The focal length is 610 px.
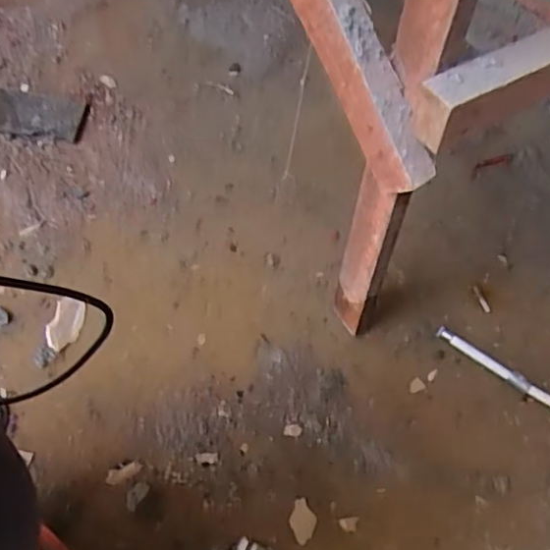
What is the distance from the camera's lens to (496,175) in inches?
41.98

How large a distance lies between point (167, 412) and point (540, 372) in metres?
0.54

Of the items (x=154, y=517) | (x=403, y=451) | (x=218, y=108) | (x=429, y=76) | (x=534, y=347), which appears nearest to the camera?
(x=429, y=76)

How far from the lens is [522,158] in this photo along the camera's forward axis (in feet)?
3.59

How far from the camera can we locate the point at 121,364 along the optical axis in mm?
843

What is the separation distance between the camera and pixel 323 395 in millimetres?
845

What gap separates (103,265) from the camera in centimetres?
89.7

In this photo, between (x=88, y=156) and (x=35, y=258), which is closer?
(x=35, y=258)

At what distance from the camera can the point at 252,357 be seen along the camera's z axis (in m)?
0.86

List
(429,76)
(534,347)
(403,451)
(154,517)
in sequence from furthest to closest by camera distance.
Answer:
(534,347)
(403,451)
(154,517)
(429,76)

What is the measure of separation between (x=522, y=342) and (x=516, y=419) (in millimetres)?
125

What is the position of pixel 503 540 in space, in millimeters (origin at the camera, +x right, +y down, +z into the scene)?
(292, 340, 780)

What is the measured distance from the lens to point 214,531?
740mm

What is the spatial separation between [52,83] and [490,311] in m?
0.82

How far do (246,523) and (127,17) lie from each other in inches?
36.45

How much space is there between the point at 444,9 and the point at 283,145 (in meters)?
0.59

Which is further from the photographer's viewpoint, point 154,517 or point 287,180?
point 287,180

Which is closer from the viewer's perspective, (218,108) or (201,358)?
(201,358)

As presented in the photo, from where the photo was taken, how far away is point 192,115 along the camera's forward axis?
3.472ft

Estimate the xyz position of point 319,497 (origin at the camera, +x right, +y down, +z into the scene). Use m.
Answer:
(0.057, 0.286, 0.779)

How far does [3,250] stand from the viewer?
888 mm

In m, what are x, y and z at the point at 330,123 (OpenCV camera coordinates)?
(0.101, -0.277, 1.115)

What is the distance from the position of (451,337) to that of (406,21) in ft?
1.62
